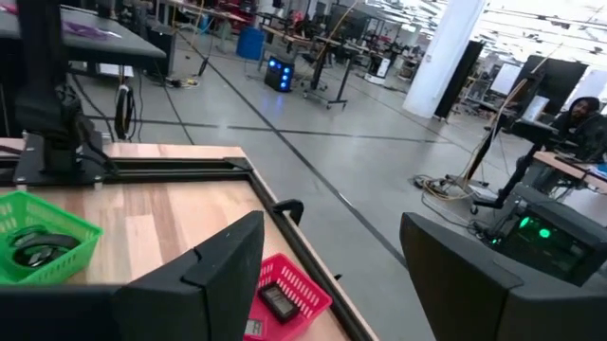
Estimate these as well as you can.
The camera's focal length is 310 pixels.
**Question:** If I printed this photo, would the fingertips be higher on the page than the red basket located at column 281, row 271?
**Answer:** Yes.

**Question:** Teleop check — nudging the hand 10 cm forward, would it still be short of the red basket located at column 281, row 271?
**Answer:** Yes.

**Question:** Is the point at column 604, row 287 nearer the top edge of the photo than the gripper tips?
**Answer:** No.

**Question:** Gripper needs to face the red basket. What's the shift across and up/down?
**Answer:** Left by 4.7 cm; down by 26.4 cm.

